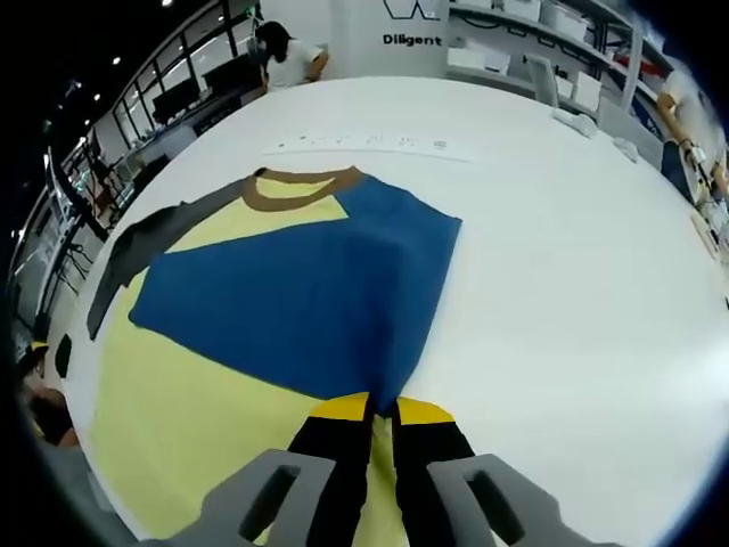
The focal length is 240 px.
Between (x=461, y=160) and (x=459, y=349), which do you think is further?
(x=461, y=160)

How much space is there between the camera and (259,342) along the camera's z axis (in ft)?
0.44

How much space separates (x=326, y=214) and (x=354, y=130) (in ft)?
0.65

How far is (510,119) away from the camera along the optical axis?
0.33 m

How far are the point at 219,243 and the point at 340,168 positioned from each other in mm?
149

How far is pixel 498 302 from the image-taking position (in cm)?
14.4

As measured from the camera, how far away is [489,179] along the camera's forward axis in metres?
0.22

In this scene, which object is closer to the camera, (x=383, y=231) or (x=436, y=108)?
(x=383, y=231)

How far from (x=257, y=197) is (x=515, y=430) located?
293 millimetres

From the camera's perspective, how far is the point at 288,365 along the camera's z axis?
0.410ft

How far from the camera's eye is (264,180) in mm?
234

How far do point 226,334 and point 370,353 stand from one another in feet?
0.33

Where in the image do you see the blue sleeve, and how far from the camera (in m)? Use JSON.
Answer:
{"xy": [309, 303], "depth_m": 0.141}

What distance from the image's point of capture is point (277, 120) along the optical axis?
0.39 meters

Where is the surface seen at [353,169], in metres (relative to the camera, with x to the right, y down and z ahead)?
(-0.025, -0.120, 0.227)

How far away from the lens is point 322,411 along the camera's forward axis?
0.09m

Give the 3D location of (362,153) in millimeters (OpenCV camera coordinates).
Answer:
(-18, -156, 254)

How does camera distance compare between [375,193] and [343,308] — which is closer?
[343,308]
